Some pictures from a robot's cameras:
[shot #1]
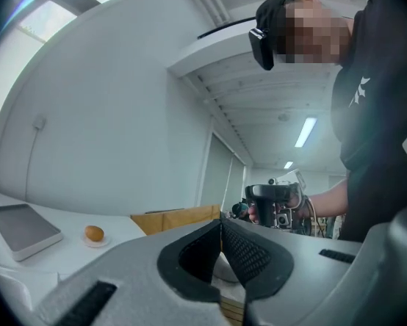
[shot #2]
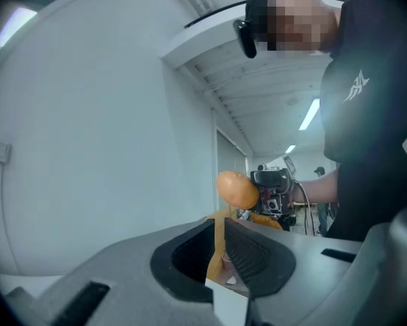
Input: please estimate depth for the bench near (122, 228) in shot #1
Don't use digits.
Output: Fifty-six centimetres
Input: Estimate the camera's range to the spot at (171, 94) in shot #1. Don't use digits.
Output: One hundred thirty centimetres
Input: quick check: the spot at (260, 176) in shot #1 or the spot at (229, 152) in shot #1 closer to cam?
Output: The spot at (229, 152) in shot #1
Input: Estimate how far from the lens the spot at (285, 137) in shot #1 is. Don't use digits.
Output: Two hundred forty-two centimetres
